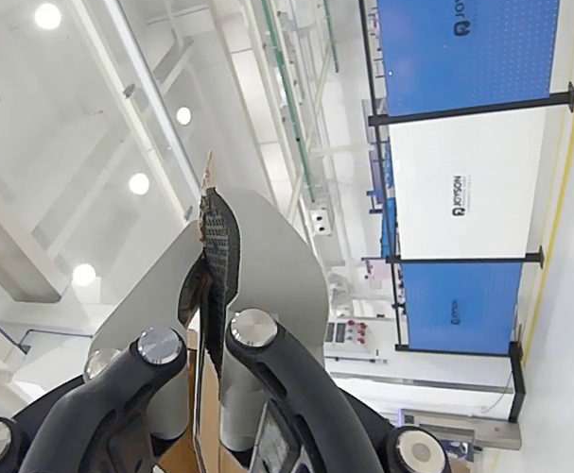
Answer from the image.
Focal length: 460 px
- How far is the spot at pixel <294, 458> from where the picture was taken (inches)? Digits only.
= 3.1
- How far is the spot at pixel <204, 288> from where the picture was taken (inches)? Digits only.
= 4.5
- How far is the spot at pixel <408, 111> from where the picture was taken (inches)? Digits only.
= 122.2
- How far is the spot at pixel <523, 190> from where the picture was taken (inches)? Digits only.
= 129.3
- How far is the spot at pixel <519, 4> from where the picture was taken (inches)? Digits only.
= 100.2
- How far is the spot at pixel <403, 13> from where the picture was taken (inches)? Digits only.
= 106.7
